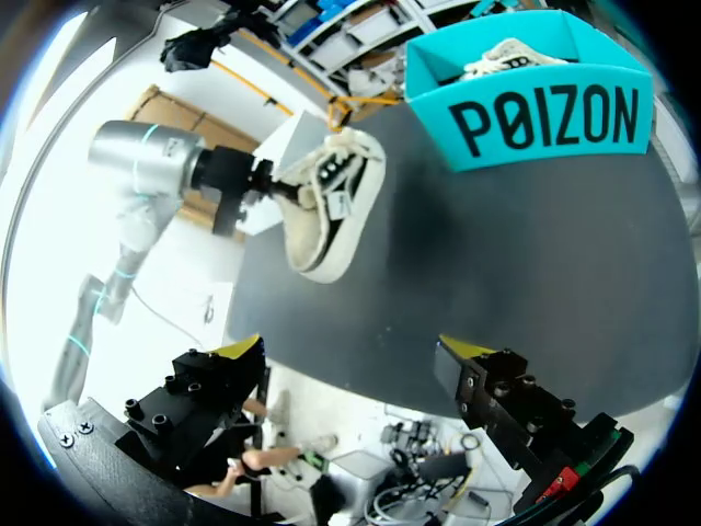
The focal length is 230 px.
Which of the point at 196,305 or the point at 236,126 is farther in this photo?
the point at 236,126

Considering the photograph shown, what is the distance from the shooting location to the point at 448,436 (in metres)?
0.656

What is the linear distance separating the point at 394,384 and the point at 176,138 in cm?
43.2

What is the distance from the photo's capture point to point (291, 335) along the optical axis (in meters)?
0.468

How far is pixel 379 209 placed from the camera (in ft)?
1.396

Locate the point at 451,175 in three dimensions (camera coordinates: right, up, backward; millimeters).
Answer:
(169, 137, -341)

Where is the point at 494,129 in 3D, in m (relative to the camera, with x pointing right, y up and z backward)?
(0.191, 0.171, -0.228)

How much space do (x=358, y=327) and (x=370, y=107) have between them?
7.497 feet

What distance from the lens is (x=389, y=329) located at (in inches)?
12.82

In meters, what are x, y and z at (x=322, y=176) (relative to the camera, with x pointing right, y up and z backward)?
(-0.032, 0.098, -0.264)

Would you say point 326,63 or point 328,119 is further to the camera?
point 328,119

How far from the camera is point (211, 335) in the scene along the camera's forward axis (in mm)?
1188

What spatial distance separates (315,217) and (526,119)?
31.6 centimetres

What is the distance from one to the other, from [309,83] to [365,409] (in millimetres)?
2693

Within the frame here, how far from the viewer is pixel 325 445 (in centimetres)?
105.0

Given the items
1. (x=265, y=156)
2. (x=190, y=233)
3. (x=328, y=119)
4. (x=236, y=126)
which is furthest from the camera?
(x=328, y=119)

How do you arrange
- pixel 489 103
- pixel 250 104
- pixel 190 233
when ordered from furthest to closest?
1. pixel 250 104
2. pixel 190 233
3. pixel 489 103

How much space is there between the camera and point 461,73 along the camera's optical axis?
1.142ft

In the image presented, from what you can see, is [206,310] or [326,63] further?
[326,63]

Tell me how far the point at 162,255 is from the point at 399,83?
2085mm

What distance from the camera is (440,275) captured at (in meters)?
0.302

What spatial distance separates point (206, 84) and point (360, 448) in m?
2.832

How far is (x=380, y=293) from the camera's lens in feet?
1.178
